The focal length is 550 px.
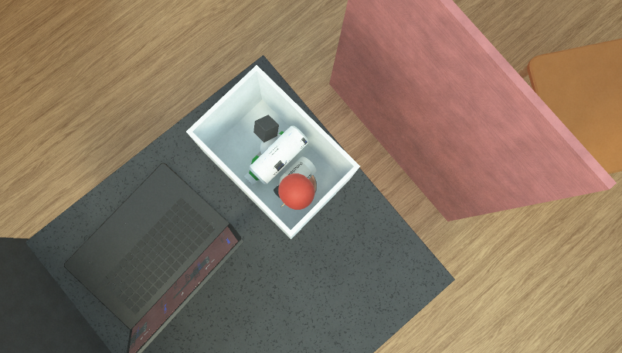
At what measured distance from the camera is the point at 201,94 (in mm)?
2270

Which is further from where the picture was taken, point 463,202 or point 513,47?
point 513,47

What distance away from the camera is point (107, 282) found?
50.38 inches

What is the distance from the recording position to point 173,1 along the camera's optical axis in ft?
7.61

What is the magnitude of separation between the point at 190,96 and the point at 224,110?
114.1 centimetres

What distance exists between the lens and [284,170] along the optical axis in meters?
1.34

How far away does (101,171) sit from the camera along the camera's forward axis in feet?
7.26

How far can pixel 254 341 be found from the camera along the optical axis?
4.219 feet

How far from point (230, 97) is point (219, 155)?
0.23 metres

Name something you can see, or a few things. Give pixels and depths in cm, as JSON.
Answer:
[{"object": "can", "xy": [279, 154], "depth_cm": 116.8}, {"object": "laptop", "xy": [154, 255], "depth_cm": 129.2}, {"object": "cube", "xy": [266, 128], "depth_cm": 118.7}]

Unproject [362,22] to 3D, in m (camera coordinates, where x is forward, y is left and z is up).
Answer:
(1.550, -0.145, 0.432)

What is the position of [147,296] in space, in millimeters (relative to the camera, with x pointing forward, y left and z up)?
(1279, 377, -275)

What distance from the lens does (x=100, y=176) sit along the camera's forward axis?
7.254ft

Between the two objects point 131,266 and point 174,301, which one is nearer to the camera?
point 174,301

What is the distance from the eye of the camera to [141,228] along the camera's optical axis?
1.30 meters

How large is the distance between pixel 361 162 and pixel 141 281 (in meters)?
1.18

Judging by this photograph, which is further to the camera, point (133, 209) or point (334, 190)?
point (133, 209)

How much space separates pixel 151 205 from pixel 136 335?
0.30 meters
